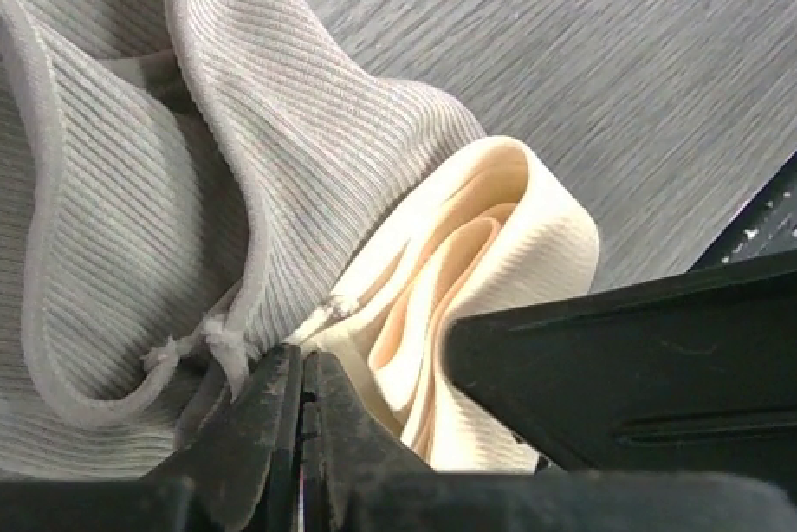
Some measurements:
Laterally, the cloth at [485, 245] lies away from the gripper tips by 4 cm to the right.
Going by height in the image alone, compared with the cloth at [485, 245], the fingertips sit lower.
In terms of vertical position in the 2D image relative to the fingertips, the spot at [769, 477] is further down.
